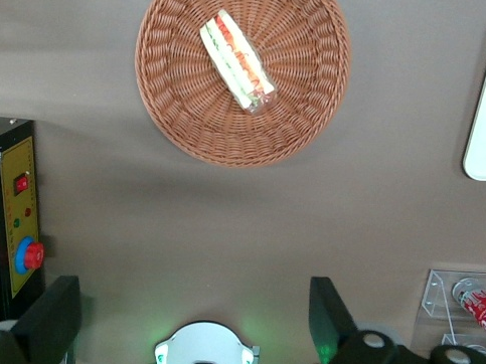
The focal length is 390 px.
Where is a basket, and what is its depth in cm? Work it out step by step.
Location: (288, 14)
Edges: (136, 57), (349, 57)
Span in the image = 349 - 136 = 213 px
Real span ≈ 29.0 cm
Depth = focal length · real span / span in the image = 390 · 29.0 / 213 = 53.1 cm
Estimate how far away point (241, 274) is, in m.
0.702
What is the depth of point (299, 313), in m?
0.730
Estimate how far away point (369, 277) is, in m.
0.707
